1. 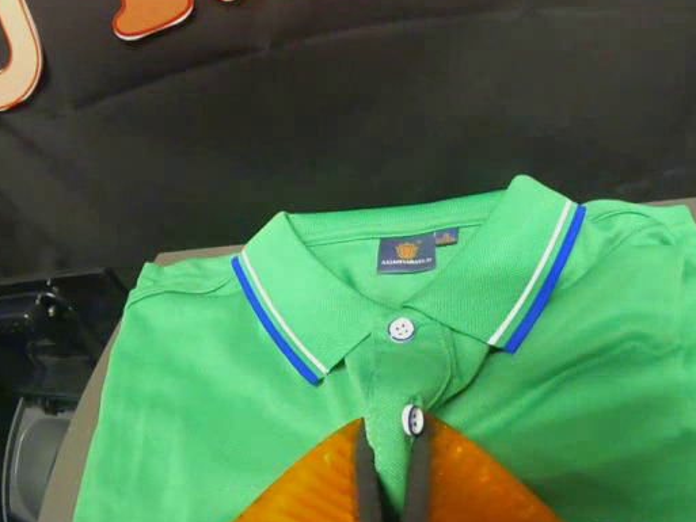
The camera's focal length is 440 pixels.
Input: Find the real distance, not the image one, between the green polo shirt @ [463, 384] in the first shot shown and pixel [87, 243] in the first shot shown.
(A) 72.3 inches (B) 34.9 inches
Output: (B) 34.9 inches
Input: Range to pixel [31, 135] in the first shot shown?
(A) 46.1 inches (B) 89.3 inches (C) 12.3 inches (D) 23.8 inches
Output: (D) 23.8 inches
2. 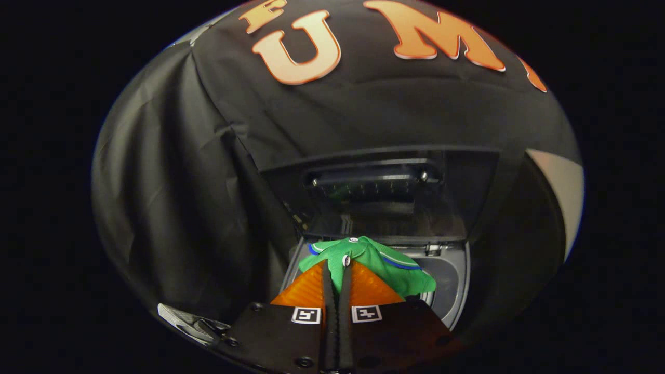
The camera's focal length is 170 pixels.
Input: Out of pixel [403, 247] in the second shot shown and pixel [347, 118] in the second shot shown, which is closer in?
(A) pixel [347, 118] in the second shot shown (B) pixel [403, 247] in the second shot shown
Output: (B) pixel [403, 247] in the second shot shown
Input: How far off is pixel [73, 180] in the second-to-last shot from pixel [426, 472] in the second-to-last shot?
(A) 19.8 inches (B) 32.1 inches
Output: (B) 32.1 inches
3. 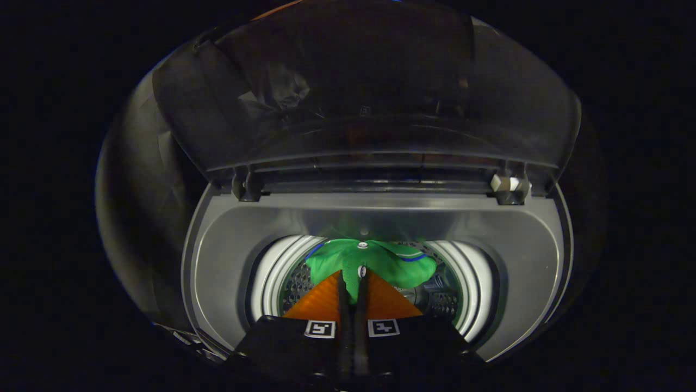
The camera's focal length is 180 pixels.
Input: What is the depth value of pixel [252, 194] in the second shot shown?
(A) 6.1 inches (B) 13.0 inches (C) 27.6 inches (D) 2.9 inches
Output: (C) 27.6 inches
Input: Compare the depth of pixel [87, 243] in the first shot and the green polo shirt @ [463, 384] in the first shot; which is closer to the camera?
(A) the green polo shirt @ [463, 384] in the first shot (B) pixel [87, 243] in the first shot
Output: (A) the green polo shirt @ [463, 384] in the first shot
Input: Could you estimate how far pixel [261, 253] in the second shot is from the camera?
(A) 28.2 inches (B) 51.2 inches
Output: (A) 28.2 inches
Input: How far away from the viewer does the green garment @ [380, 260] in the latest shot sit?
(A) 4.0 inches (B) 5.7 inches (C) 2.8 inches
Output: (B) 5.7 inches
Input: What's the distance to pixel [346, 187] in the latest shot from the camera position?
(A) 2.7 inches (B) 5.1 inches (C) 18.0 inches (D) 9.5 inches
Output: (B) 5.1 inches
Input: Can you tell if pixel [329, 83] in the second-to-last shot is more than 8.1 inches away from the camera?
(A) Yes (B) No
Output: (A) Yes
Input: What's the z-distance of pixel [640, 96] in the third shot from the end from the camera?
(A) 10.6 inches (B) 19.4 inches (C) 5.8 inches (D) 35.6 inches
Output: (B) 19.4 inches
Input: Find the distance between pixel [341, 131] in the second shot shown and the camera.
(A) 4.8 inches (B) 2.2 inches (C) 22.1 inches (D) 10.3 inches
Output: (C) 22.1 inches
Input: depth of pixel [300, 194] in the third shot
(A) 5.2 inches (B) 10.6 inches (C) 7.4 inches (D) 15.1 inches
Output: (A) 5.2 inches
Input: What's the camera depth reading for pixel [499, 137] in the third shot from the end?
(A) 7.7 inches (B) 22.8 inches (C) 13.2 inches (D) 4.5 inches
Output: (B) 22.8 inches
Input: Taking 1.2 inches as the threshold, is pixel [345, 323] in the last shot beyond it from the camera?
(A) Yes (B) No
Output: (A) Yes
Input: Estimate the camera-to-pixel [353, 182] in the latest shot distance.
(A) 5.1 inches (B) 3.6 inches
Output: (A) 5.1 inches
